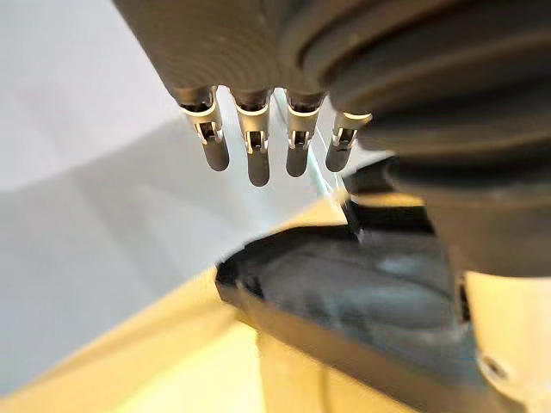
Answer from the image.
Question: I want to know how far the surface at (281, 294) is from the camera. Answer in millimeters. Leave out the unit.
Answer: 228

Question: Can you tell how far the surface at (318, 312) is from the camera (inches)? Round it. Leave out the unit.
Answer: 7

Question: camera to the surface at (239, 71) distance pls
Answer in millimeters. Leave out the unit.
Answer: 71

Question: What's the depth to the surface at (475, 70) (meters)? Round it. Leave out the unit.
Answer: 0.04

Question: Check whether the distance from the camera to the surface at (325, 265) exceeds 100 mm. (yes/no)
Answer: yes

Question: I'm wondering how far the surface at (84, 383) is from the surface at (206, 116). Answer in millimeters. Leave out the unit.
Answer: 348

